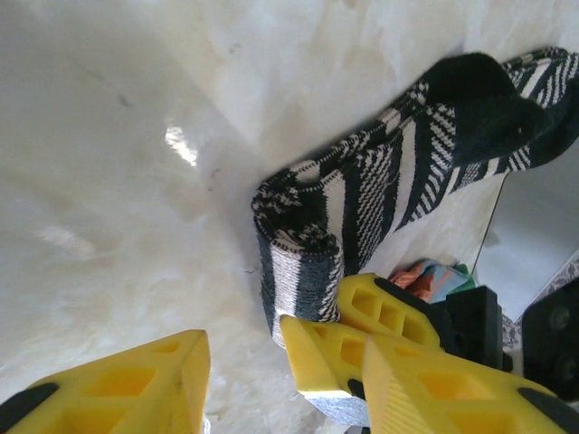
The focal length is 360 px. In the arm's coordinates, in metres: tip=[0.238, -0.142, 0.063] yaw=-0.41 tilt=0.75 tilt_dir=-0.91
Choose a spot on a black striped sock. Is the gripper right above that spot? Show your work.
Black striped sock: pixel (398, 172)
Where the gripper would land: (191, 237)
Gap right in the picture ~ 0.094 m
Gap up in the picture ~ -0.008 m, ignoring height (the point only appears above the landing spot because of the viewpoint)
Picture right, in the arm's axes = (cos(yaw), sin(yaw)) = (cos(-0.41), sin(-0.41)) = (0.917, -0.399)
Picture up, in the arm's axes = (-sin(yaw), cos(yaw)) = (0.399, 0.917)
Move = gap right * picture right + gap up * picture up = 0.094 * (0.917, -0.399) + (-0.008) * (0.399, 0.917) = (0.083, -0.045) m
Target = tip + move = (0.238, -0.142) + (0.083, -0.045) = (0.321, -0.187) m
Length of the move = sqrt(0.083**2 + (-0.045)**2) = 0.094 m
Lined up (within 0.02 m)? 0.094 >= 0.02, so no
